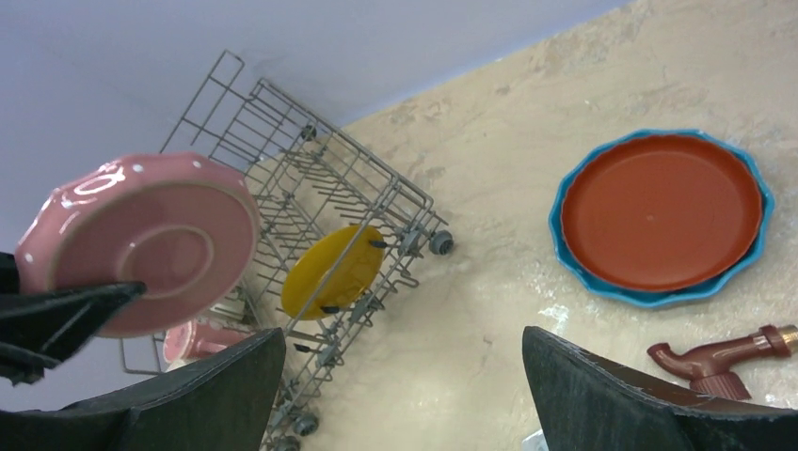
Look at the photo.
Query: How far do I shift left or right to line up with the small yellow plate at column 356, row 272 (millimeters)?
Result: left: 55 millimeters
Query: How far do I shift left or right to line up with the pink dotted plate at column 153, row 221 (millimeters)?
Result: left: 201 millimeters
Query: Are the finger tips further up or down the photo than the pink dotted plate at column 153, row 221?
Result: down
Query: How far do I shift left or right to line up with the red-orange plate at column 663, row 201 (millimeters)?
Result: right: 274 millimeters
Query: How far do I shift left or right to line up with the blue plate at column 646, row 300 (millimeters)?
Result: right: 234 millimeters
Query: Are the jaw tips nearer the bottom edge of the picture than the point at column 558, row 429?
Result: no
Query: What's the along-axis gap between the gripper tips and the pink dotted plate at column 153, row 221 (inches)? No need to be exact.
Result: 7 inches
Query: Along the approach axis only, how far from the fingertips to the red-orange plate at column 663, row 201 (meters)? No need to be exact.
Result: 0.25 meters
